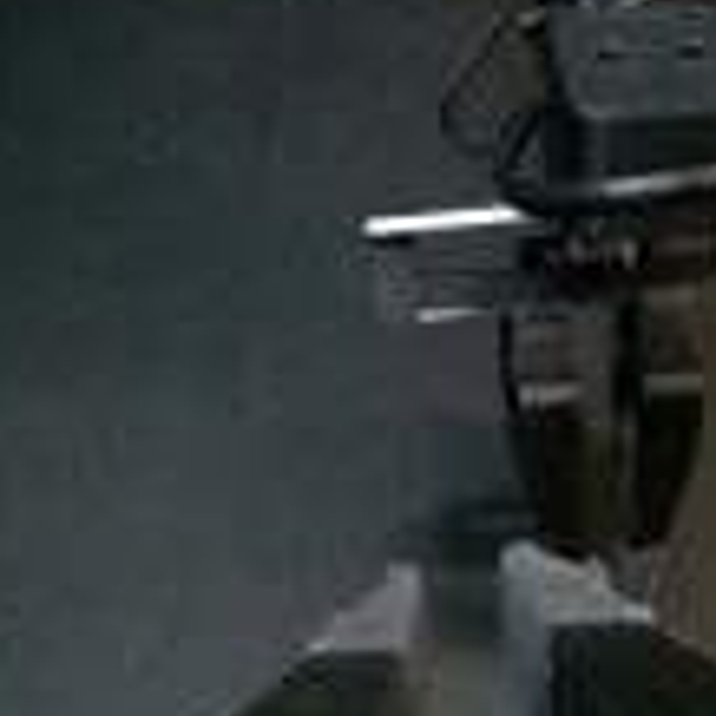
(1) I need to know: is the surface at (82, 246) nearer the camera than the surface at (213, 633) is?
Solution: No.
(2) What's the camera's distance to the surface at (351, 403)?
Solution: 0.426 m.
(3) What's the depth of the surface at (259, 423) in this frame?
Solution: 0.421 m.
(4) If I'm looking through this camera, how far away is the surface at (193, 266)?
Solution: 0.473 m.
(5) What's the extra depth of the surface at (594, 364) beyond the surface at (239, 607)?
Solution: 0.065 m.
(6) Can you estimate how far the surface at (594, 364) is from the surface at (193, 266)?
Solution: 0.181 m.
